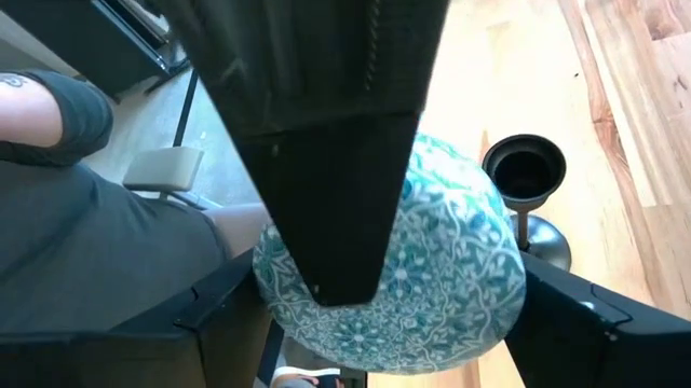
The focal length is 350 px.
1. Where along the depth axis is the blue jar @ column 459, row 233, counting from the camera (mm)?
72
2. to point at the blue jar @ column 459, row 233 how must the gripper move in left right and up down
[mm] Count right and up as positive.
[12, 23]
